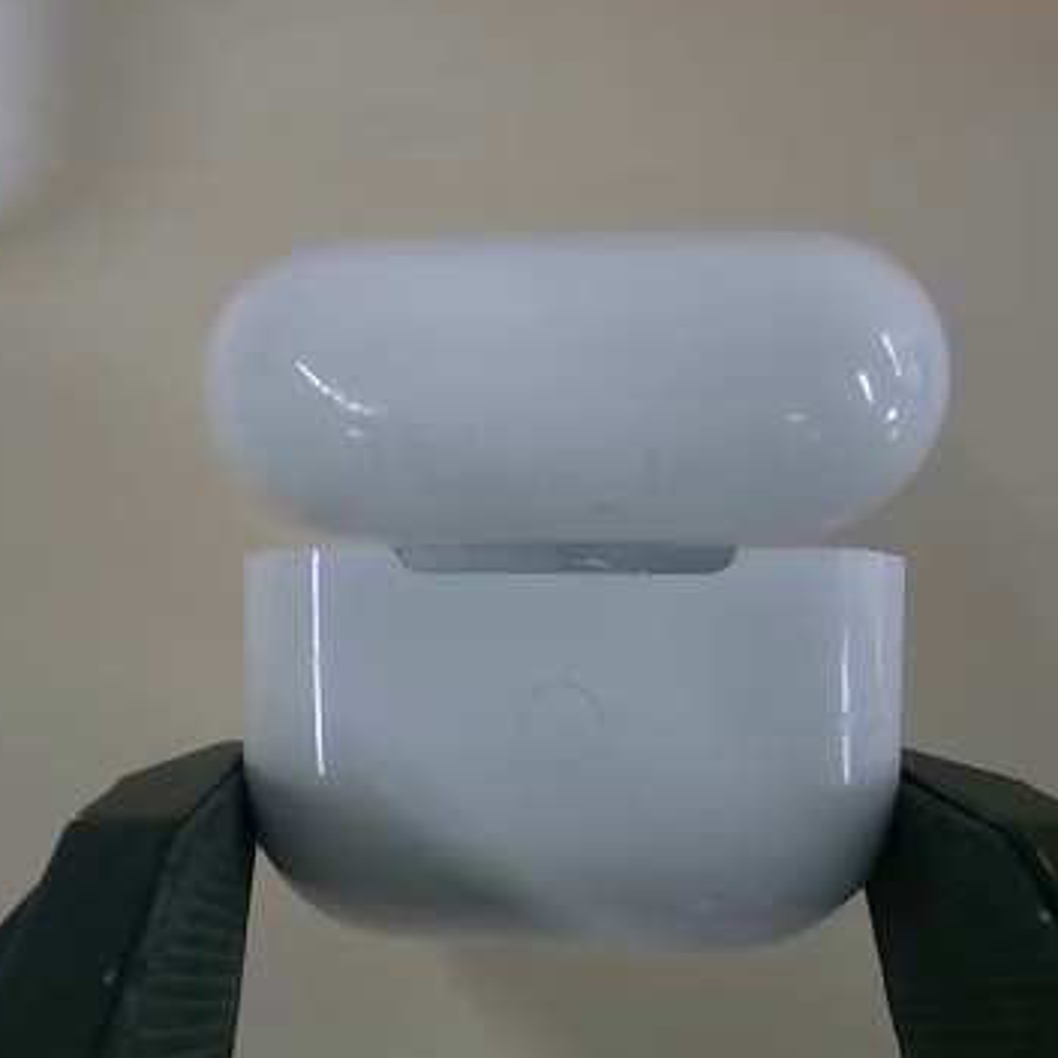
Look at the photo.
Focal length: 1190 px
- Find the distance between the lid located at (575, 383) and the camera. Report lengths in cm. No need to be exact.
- About 8 cm from the camera.
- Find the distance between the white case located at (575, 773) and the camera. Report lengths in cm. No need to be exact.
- About 8 cm from the camera.
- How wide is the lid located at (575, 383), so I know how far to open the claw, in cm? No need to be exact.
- Around 2 cm across.
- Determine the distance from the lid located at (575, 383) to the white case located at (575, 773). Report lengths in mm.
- About 27 mm.
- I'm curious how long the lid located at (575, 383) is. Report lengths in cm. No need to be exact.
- Probably 5 cm.
